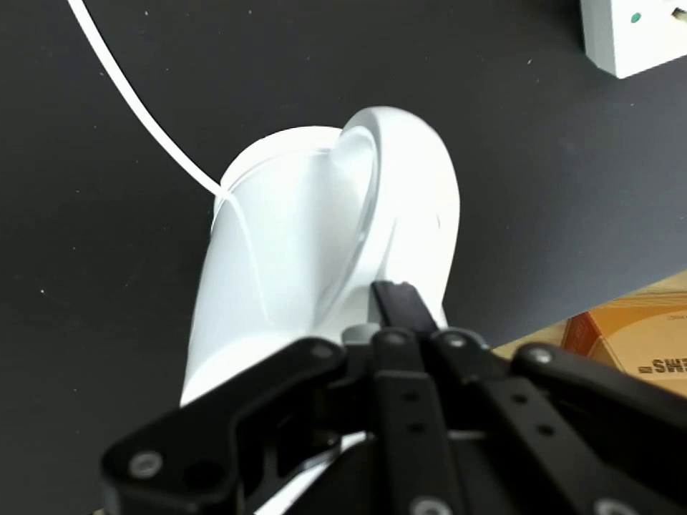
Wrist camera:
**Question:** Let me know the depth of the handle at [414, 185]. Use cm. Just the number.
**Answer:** 19.0

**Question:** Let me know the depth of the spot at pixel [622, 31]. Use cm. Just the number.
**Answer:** 27.1

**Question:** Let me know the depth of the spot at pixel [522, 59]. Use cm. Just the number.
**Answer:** 30.9

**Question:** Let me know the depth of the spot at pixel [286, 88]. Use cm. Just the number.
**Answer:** 30.8

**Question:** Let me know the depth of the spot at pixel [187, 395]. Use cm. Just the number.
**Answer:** 20.1

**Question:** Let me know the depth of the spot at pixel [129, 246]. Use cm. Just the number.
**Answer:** 36.8

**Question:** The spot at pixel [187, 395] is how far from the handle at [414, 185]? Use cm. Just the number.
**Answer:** 11.8

